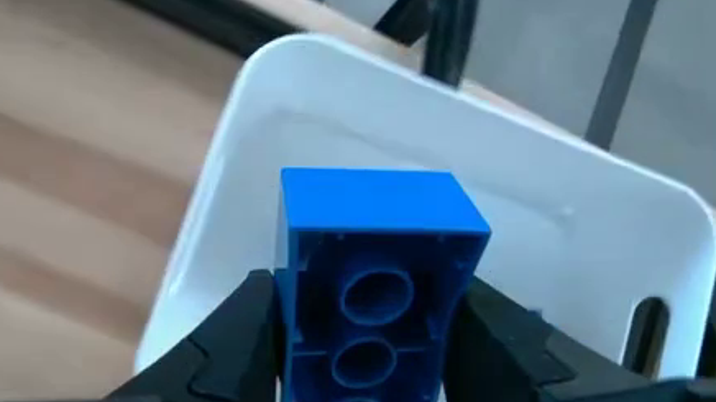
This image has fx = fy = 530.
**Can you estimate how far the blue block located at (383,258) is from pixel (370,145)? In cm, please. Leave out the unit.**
18.7

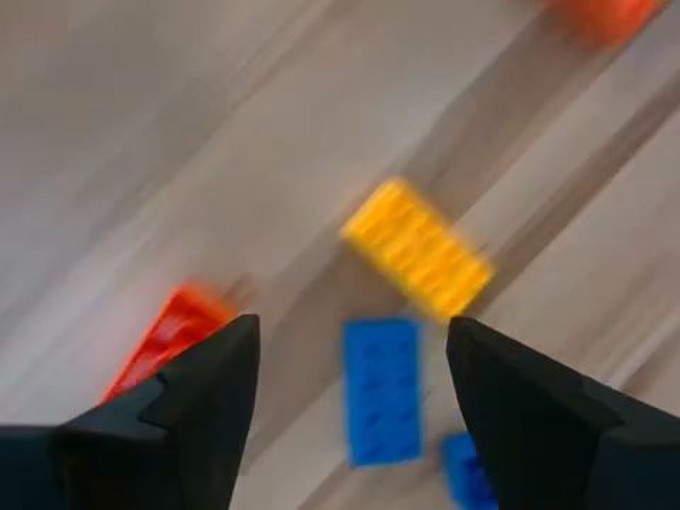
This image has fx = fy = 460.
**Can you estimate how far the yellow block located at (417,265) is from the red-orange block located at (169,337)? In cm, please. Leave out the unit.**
11.3

